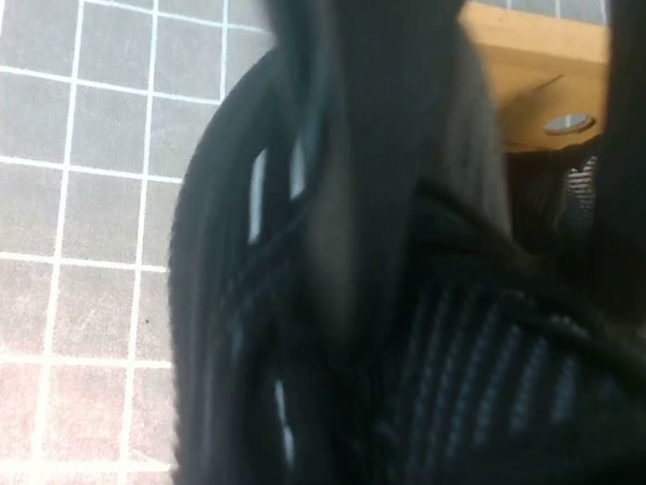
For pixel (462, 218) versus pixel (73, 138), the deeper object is pixel (73, 138).
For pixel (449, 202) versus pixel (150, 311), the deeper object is pixel (150, 311).
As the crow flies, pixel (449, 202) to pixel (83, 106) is 31.7 cm.
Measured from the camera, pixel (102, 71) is 39.4 cm away.
